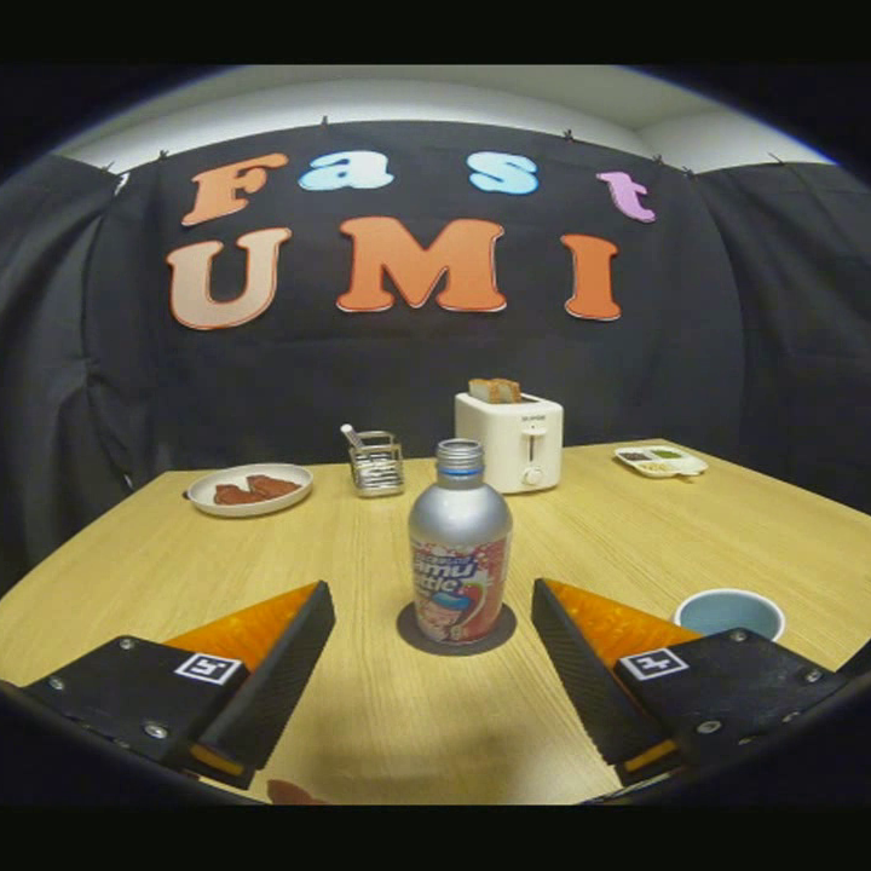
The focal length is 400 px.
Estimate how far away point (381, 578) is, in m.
0.36
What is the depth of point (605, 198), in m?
0.62
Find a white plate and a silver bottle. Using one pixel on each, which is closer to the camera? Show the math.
White plate: pixel (235, 476), depth ≈ 60.6 cm
Silver bottle: pixel (461, 515), depth ≈ 21.8 cm
Compare the depths: 21.8 < 60.6
Closer: silver bottle
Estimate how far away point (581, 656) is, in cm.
9.2
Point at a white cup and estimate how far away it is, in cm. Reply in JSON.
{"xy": [714, 612], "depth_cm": 17.4}
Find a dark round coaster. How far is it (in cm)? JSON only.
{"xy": [407, 627], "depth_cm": 28.5}
